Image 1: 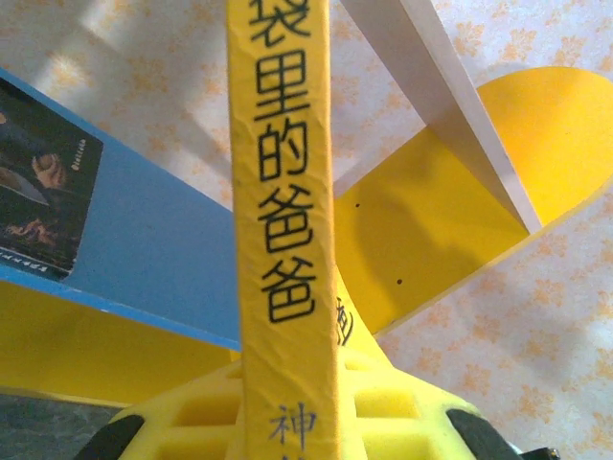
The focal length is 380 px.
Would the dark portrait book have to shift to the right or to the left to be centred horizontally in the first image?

right

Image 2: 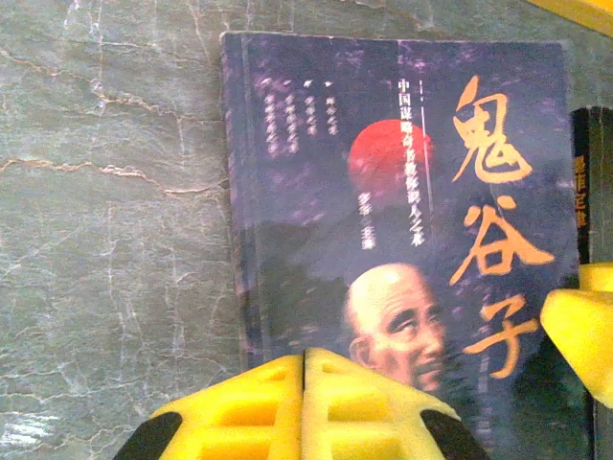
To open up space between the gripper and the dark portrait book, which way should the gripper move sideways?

left

